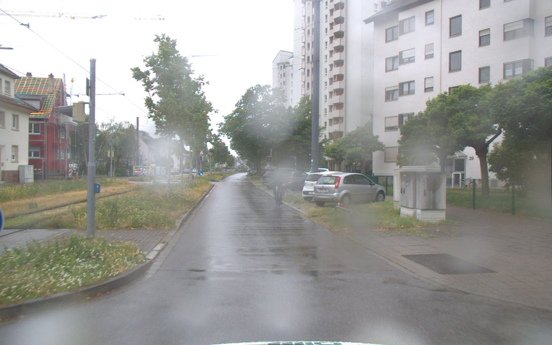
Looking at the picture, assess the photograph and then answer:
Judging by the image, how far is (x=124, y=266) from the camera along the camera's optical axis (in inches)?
258

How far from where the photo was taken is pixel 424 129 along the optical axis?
971 inches

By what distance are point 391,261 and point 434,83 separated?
3440 cm

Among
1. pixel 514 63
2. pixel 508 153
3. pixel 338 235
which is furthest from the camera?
pixel 514 63

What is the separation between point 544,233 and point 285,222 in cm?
1113

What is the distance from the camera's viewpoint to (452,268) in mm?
7352

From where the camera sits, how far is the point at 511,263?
302 inches

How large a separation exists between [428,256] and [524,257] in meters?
1.70

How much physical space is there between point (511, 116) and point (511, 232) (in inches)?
252

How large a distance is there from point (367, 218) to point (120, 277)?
8989 millimetres

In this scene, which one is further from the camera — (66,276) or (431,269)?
(431,269)

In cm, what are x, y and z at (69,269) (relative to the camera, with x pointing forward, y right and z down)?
(595, -270, 122)

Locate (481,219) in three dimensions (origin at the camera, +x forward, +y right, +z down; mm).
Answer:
(13677, 5916, 1395)

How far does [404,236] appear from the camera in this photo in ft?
35.7

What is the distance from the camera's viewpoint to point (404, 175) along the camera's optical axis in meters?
15.2

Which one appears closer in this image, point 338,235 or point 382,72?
point 338,235

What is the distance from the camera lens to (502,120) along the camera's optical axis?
1713 cm

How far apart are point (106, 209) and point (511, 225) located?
1072cm

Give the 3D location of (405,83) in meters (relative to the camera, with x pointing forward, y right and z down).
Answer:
(42.42, 11.39, -7.48)

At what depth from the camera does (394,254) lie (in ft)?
28.4

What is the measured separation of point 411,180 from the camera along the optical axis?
14.5 m

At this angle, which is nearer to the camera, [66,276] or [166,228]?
[66,276]

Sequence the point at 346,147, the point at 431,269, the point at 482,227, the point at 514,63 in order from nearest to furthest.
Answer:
the point at 431,269
the point at 482,227
the point at 514,63
the point at 346,147
